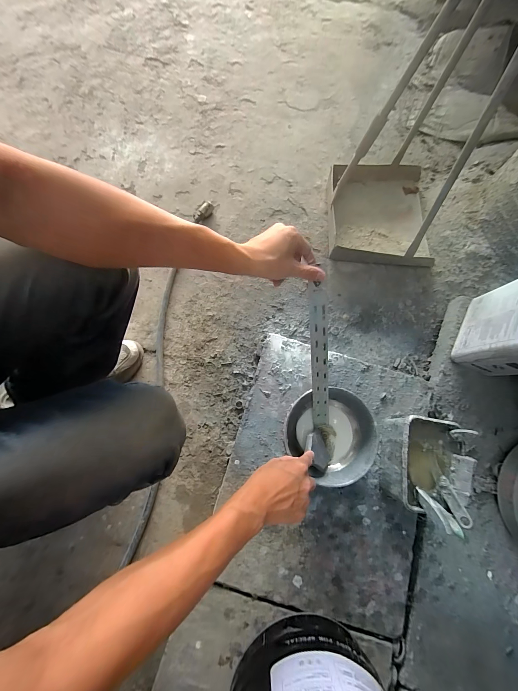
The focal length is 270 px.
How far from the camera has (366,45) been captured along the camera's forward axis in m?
0.876

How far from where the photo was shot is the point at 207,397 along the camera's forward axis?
65.4 centimetres

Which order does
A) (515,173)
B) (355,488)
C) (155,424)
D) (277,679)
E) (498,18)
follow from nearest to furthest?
1. (155,424)
2. (277,679)
3. (355,488)
4. (515,173)
5. (498,18)

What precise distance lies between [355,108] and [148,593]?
1176 millimetres

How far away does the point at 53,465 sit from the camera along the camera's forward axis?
0.940 feet

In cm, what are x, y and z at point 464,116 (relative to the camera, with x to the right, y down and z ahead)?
(61.6, -68.3, 79.2)

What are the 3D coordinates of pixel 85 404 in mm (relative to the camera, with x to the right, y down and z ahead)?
(-201, 70, 332)

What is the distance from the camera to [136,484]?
333 millimetres

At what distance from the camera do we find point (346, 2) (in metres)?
0.901

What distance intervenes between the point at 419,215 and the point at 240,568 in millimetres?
905

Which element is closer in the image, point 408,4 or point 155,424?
point 155,424

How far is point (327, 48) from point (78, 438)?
1.268 meters

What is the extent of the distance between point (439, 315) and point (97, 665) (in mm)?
817

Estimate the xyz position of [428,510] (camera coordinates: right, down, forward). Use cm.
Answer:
(27.3, 26.6, 41.6)

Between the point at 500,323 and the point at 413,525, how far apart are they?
1.373 ft

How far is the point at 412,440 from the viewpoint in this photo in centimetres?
46.8

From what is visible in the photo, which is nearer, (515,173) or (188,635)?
(188,635)

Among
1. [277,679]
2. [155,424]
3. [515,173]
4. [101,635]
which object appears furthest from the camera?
[515,173]

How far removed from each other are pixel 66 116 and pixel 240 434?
0.992m

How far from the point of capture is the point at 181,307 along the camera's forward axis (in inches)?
28.09

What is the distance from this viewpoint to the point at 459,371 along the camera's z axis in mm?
587

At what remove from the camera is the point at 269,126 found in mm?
826
